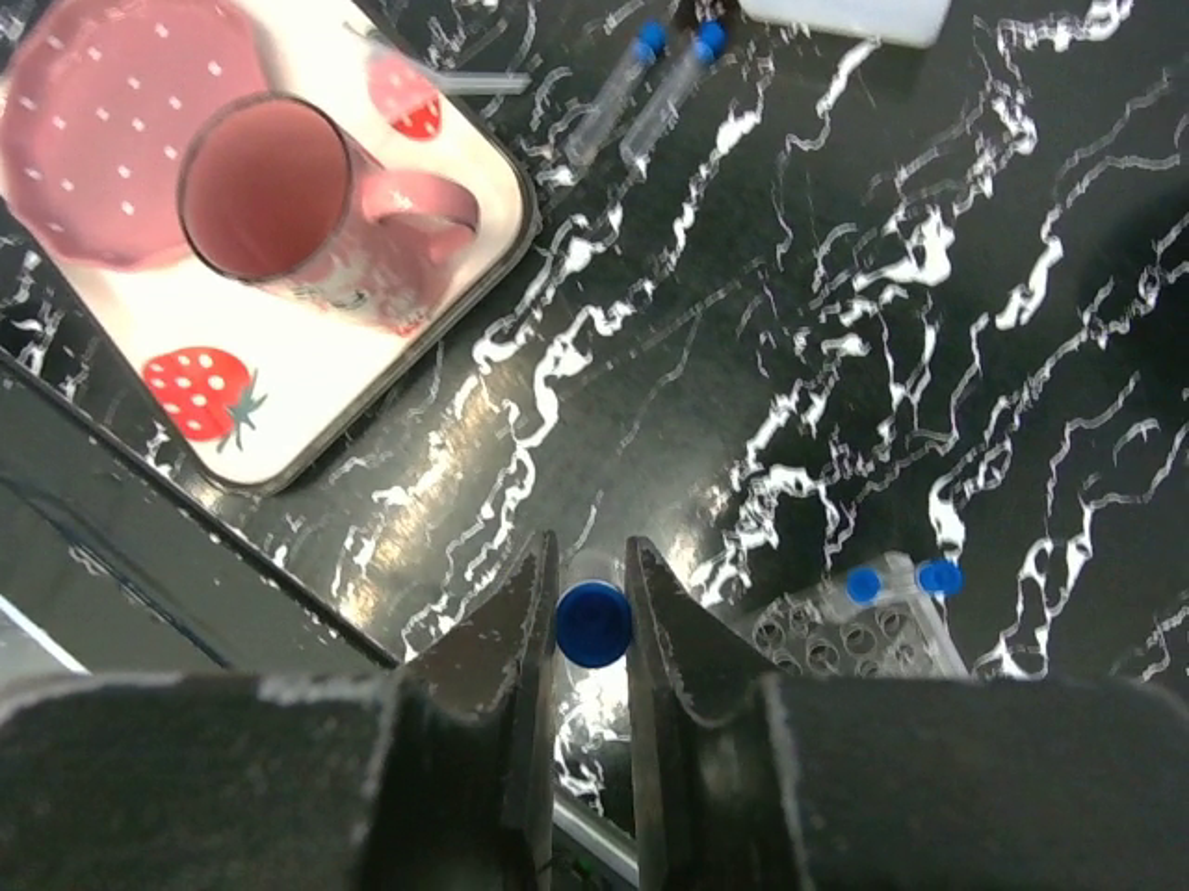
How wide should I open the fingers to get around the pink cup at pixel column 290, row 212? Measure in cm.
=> 7.6 cm
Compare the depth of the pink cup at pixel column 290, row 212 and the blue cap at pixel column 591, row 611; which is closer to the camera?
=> the blue cap
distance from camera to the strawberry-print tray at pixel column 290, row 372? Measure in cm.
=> 44.2 cm
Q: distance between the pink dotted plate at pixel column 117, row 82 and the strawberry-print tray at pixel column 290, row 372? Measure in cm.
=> 23.3 cm
